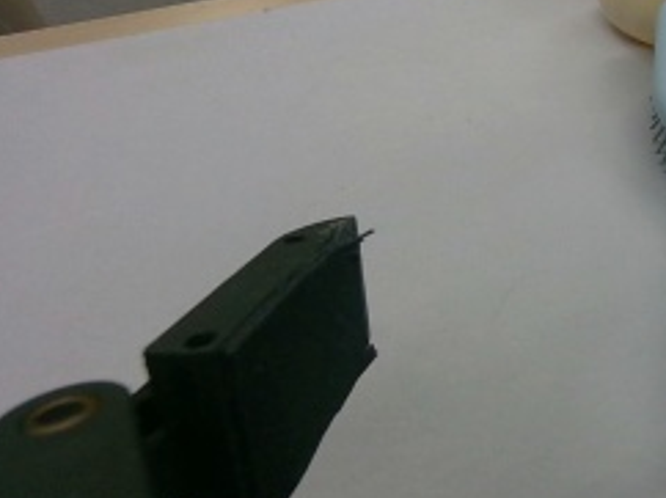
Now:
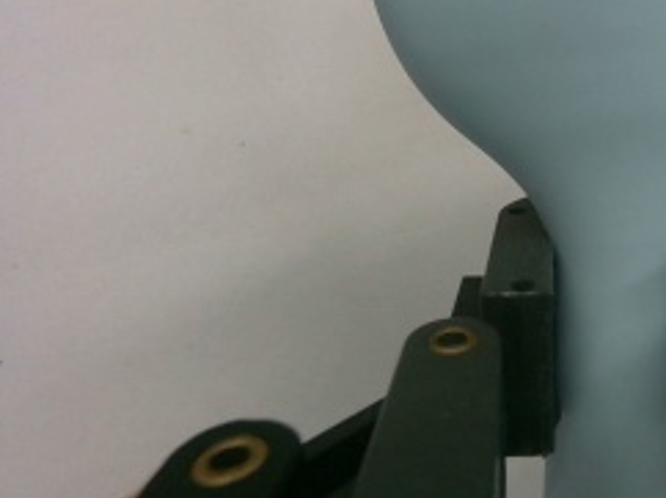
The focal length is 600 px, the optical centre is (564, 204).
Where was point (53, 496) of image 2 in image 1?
[393, 305]
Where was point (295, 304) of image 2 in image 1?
[528, 202]
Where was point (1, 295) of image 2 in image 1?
[335, 208]
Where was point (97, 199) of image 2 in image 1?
[381, 159]
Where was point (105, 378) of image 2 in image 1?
[410, 246]
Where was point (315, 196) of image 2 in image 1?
[525, 147]
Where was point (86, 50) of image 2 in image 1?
[356, 90]
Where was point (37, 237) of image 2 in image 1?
[349, 180]
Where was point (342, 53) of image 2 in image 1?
[523, 75]
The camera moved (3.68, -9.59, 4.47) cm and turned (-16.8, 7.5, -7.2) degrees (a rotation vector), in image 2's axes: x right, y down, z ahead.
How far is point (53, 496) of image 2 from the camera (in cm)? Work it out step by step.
Match in image 1: (393, 305)
Lens distortion: small
Without the rotation = (393, 305) rotated by (16.8, -7.5, 7.2) degrees = (303, 100)
Disparity in y = 100 - 496 = -396 px
Pixels from centre = 100 - 204 = -104 px
Depth = (focal length * move down - pixels from centre * move ahead) / disparity = (600 * (-9.59) - (-104) * 4.47) / (-396) = (-5754 - (-464.88)) / (-396) = -5289.12 / (-396) = 13.4 cm
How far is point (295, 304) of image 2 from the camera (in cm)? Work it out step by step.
Match in image 1: (528, 202)
Lens distortion: small
Without the rotation = (528, 202) rotated by (16.8, -7.5, 7.2) degrees = (456, 9)
Disparity in y = 9 - 304 = -295 px
Pixels from centre = 9 - 204 = -195 px
Depth = (focal length * move down - pixels from centre * move ahead) / disparity = (600 * (-9.59) - (-195) * 4.47) / (-295) = (-5754 - (-871.65)) / (-295) = -4882.35 / (-295) = 16.6 cm
